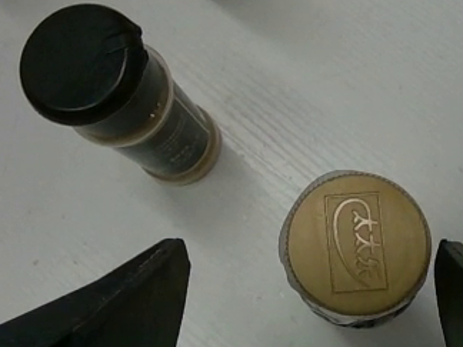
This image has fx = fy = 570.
The grey-lidded jar located at <92, 76> lies ahead of the gripper tips, along the gripper axis, by 0.051 meters.
The lateral correction needed for the grey-lidded jar located at <92, 76> is to the left.
